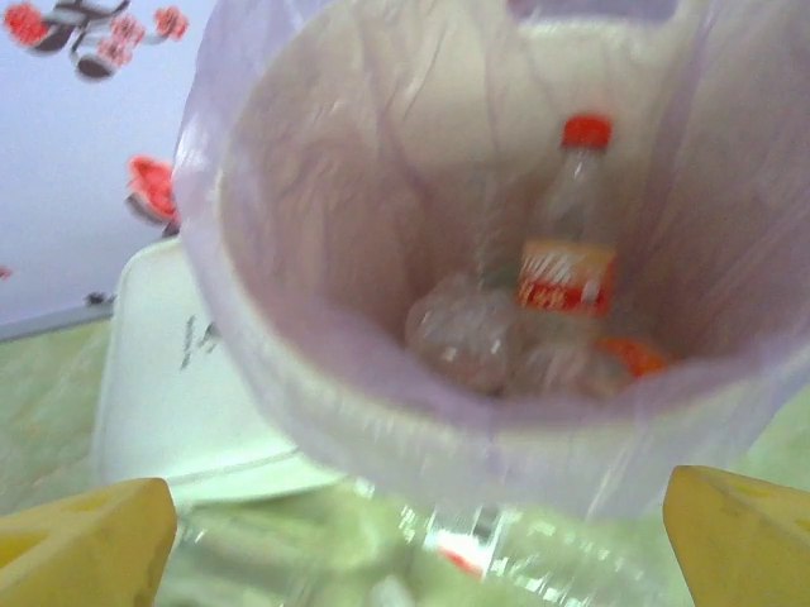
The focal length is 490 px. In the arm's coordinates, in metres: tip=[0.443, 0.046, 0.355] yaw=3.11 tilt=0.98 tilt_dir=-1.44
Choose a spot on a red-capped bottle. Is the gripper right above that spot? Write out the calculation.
Red-capped bottle: at (570, 242)
Where the gripper would land: (521, 560)
Gap right in the image ≈ 0.061 m
Gap up in the image ≈ 0.178 m
Image right, in the arm's axes = (cos(yaw), sin(yaw)) = (cos(3.11), sin(3.11)) = (-1.000, 0.032)
Image up, in the arm's axes = (-sin(yaw), cos(yaw)) = (-0.032, -1.000)
Move = gap right × image right + gap up × image up = 0.061 × (-1.000, 0.032) + 0.178 × (-0.032, -1.000) = (-0.067, -0.176) m
Target = tip + move = (0.443, 0.046) + (-0.067, -0.176) = (0.376, -0.130) m
Distance to move = √((-0.067)² + (-0.176)²) = 0.188 m
Lined up (within 0.02 m)? 0.188 ≥ 0.02, so no
